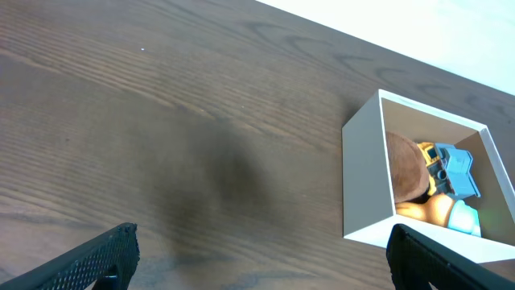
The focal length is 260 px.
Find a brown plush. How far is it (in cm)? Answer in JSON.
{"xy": [408, 170], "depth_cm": 32.4}
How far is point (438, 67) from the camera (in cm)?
63.3
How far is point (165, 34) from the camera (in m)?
0.45
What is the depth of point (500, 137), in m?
0.56
